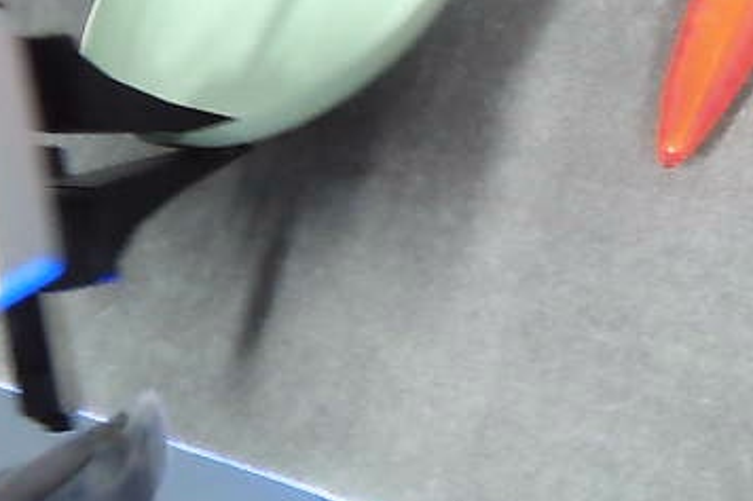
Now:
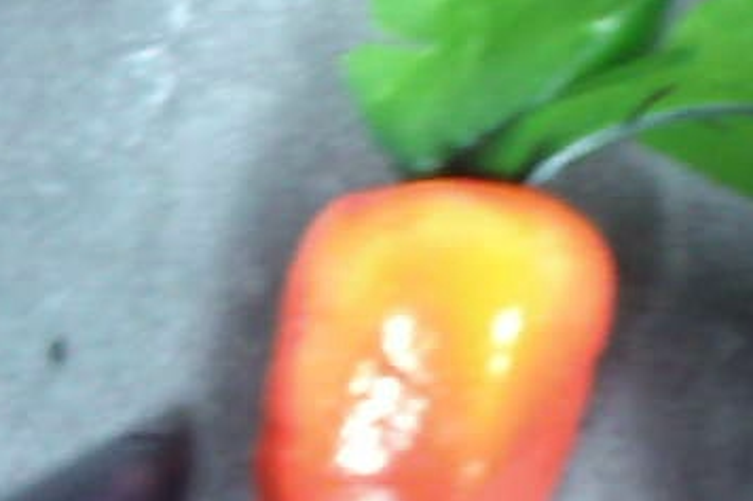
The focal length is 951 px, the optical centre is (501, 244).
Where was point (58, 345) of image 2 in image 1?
out of view
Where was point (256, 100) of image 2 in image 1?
out of view
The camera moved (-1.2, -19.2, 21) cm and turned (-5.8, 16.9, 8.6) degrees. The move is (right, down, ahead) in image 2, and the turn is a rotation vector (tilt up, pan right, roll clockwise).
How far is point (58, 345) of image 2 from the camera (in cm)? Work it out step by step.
Same point in image 1: out of view, so can't triangulate
Depth by eye ≈ 15.1 cm
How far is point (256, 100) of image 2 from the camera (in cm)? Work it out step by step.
Same point in image 1: out of view, so can't triangulate
Depth by eye ≈ 15.3 cm
